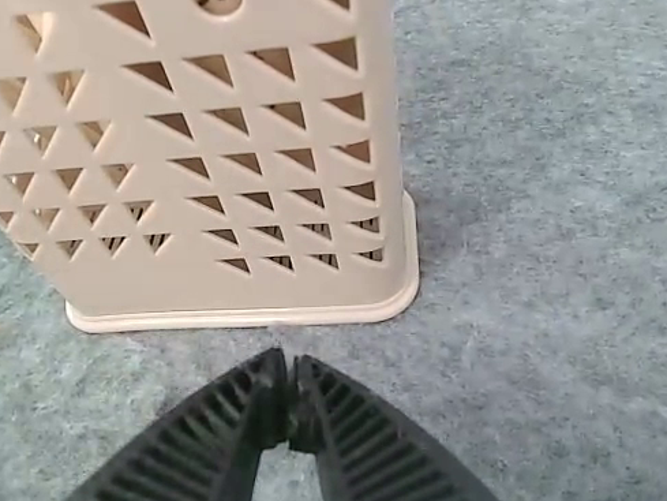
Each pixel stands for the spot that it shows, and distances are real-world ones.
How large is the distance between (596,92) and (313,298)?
17.4 cm

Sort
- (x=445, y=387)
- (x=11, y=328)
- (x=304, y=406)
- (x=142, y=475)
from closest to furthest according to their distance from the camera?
(x=142, y=475)
(x=304, y=406)
(x=445, y=387)
(x=11, y=328)

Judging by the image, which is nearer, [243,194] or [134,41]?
[134,41]

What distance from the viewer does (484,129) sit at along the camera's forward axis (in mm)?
287

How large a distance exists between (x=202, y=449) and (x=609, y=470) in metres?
0.136

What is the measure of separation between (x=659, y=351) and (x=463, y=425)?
70 millimetres

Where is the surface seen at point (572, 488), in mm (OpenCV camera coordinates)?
(70, 69, 180)

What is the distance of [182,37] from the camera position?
0.477 ft

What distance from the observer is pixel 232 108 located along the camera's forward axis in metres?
0.159

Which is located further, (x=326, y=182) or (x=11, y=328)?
(x=11, y=328)

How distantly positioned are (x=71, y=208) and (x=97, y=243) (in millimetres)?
17

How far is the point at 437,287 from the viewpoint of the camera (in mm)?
232

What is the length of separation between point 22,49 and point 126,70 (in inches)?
0.97

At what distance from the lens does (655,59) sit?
30.1 centimetres

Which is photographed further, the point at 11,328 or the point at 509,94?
the point at 509,94

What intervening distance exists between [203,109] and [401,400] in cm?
11.3

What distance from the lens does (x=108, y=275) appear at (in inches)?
8.56

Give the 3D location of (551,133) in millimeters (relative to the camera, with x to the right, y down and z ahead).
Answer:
(98, -53, 278)

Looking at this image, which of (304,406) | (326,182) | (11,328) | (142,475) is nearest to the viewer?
(142,475)

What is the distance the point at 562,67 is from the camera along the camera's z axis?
30.8 centimetres

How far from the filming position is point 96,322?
0.239m

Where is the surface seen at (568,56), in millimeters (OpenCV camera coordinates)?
(118, -98, 312)

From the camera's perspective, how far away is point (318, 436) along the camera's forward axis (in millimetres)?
108
